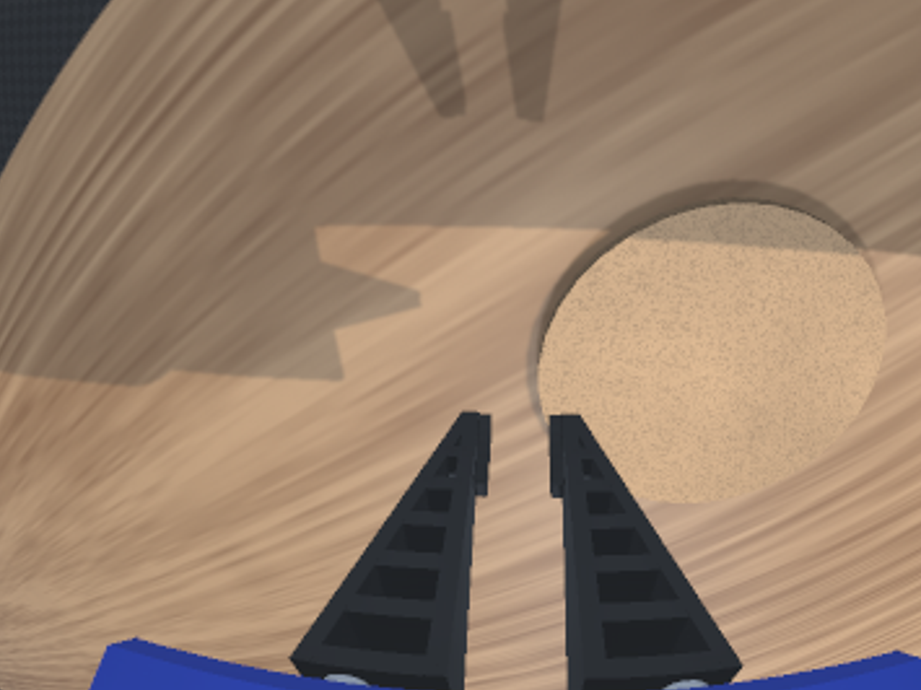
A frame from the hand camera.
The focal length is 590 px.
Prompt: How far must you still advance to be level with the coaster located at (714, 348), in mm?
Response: Counting only the direction the gripper points, the coaster located at (714, 348) is ahead of the jaw tips by 39 millimetres.

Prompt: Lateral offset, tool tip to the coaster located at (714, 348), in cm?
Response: The lateral shift required before the jaws line up with the coaster located at (714, 348) is 5.1 centimetres right.

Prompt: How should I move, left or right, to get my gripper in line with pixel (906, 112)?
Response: Pixel (906, 112) lies to the gripper's right.

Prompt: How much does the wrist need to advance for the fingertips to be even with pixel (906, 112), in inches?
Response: The approach-axis offset between the TCP and pixel (906, 112) is 1.7 inches.

